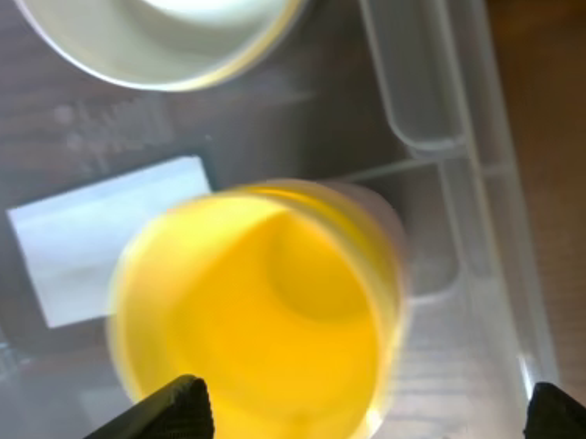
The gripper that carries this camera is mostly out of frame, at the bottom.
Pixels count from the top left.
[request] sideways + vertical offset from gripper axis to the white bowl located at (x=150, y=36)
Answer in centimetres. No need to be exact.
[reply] It's 9 centimetres to the left and 6 centimetres up in the gripper's frame.
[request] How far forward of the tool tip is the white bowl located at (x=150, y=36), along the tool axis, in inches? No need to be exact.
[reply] About 6 inches, forward only.
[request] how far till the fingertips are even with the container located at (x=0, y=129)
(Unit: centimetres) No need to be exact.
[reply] Approx. 19 centimetres.
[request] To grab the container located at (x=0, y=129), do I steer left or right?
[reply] Pretty sure it's left.
